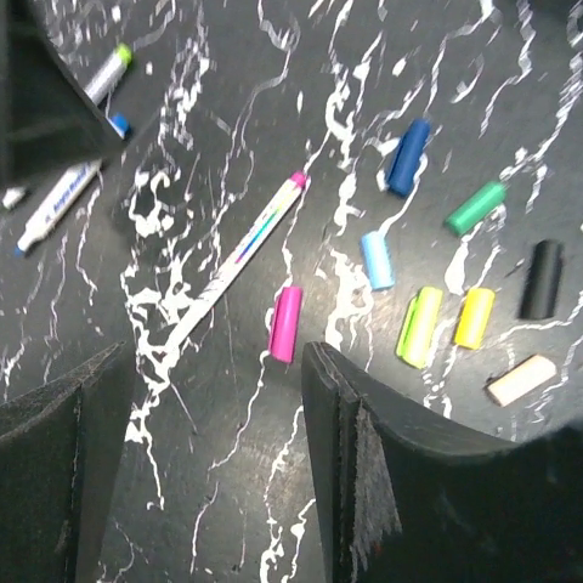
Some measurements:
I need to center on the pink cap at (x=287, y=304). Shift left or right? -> right
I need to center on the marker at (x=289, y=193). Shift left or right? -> right
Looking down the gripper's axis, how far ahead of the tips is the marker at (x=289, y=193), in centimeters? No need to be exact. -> 14 centimeters
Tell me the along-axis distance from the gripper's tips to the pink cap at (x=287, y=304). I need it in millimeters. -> 83 millimeters
